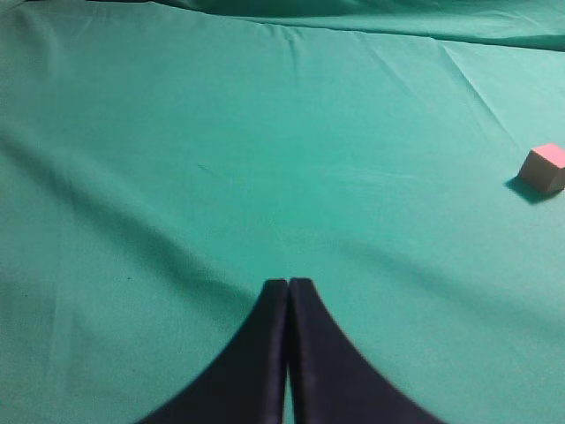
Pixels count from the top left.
Measured left/right from the fingertips, the cube sits 23 cm right.
Only counting the approach direction, the cube is forward of the fingertip plane by 27 cm.
